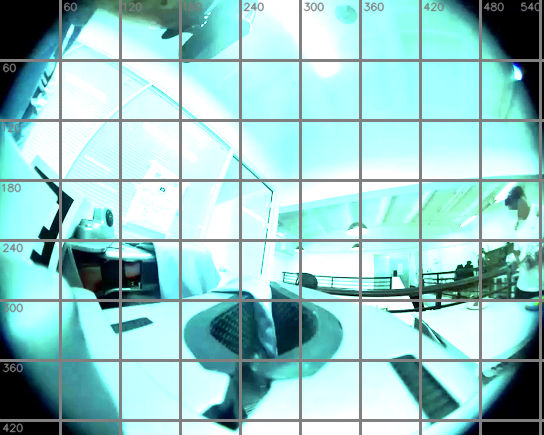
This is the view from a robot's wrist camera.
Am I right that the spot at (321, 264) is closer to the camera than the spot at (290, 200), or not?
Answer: No
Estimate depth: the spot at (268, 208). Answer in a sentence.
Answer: I'd say 1.90 m.
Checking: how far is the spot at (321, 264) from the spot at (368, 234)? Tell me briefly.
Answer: Best guess: 2.87 m.
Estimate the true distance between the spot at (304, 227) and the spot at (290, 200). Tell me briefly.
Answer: Estimated: 4.60 m.
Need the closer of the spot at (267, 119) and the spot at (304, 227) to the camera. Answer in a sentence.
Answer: The spot at (267, 119) is nearer the lens.
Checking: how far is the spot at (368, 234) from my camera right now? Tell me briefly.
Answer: About 5.58 m from the camera.
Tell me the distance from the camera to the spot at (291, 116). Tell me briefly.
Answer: 1.90 m or so.
